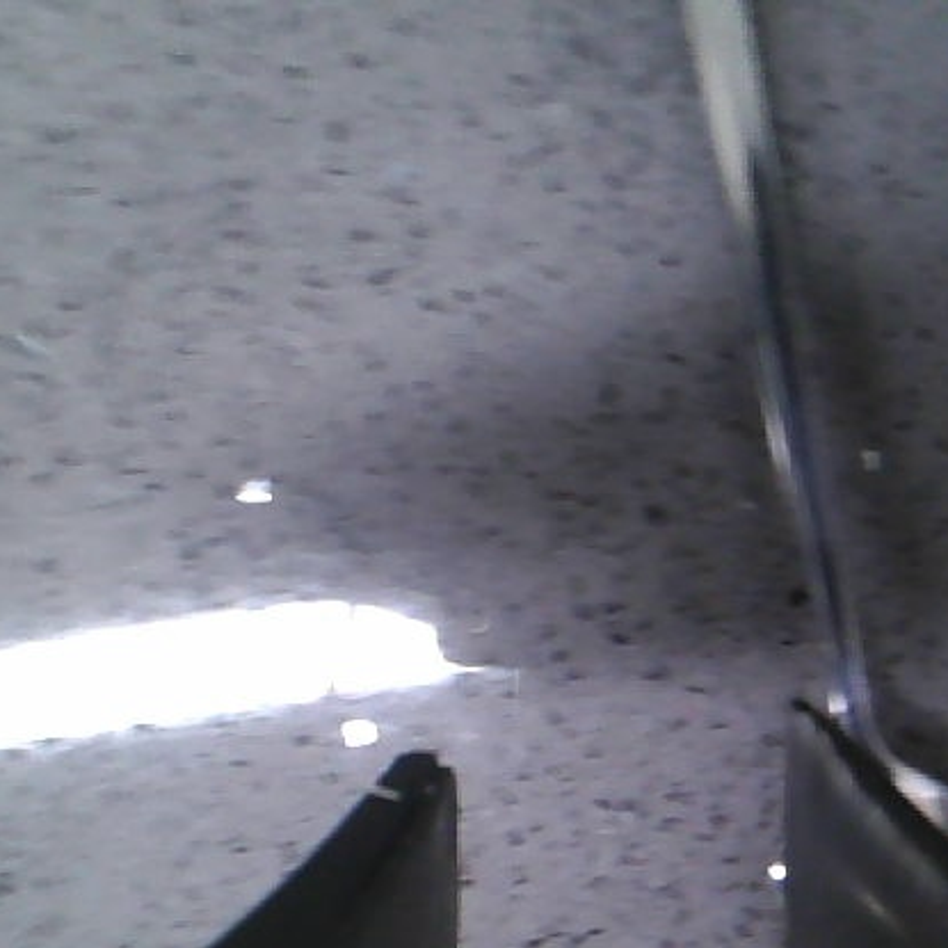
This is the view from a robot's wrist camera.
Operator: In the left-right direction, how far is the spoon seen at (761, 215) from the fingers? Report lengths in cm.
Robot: right by 2.0 centimeters
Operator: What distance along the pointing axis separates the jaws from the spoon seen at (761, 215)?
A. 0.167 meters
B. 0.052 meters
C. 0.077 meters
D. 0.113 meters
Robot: C
